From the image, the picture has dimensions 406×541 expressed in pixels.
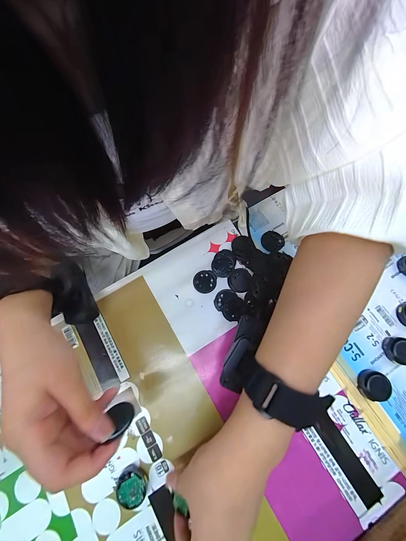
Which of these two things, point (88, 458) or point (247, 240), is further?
point (247, 240)

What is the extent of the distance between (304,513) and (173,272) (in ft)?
0.923

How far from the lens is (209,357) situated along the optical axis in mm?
273

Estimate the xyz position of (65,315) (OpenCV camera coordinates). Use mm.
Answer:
(-145, 46, 234)

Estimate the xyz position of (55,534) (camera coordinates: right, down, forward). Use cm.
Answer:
(-14.7, 25.9, 23.1)

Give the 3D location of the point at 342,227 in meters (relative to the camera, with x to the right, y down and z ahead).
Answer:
(0.090, -0.029, 0.149)

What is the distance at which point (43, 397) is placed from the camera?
149mm

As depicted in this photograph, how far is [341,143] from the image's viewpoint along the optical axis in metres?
0.139

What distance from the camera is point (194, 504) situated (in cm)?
17.4

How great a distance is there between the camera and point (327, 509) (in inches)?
9.59

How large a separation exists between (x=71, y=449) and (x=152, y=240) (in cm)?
24.1

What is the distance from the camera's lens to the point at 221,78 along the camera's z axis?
10.9 cm

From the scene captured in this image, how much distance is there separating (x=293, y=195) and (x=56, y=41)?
6.89 inches

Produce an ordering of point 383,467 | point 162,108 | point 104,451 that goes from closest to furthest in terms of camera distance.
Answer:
1. point 162,108
2. point 104,451
3. point 383,467

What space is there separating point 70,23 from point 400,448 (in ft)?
1.436

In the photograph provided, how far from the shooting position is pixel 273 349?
0.180 meters

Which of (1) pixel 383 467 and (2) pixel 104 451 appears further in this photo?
(1) pixel 383 467

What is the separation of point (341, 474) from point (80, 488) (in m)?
0.269

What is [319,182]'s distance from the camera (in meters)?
0.163

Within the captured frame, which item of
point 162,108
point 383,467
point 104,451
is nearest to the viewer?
point 162,108

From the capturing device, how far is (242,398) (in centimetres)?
17.9
